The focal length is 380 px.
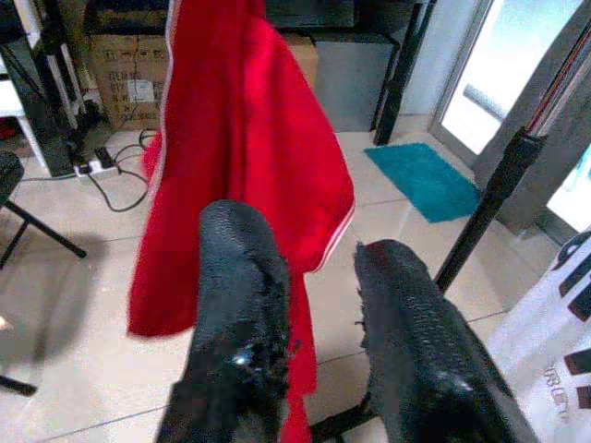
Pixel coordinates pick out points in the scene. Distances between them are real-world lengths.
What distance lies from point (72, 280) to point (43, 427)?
0.406 metres

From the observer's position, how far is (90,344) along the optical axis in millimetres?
946

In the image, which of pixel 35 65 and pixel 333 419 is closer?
pixel 333 419

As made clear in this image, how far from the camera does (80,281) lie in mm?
1084

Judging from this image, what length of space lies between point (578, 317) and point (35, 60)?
4.960 feet

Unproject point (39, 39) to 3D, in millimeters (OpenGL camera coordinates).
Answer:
(-880, 609, -1264)

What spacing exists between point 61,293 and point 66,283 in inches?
1.35

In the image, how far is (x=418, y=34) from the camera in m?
1.469

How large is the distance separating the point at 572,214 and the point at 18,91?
6.241 feet

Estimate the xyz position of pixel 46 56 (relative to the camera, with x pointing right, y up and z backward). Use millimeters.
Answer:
(-843, 541, -1246)

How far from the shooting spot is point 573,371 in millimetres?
355

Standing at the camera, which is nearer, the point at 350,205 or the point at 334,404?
the point at 350,205

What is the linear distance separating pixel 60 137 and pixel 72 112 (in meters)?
0.171

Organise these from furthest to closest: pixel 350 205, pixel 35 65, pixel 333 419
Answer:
pixel 35 65
pixel 333 419
pixel 350 205

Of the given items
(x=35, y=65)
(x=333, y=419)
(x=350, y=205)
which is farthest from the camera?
(x=35, y=65)

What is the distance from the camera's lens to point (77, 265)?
1.129 meters

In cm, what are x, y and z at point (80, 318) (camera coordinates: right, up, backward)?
(-58.4, -27.6, -99.9)

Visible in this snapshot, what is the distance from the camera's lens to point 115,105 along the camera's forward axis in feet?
5.076

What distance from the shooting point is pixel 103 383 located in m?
0.878

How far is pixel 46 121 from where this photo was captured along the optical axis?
1.257 m

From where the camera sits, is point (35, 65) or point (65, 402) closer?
point (65, 402)

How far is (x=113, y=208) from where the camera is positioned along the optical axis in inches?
52.03

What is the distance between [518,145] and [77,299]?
43.90 inches
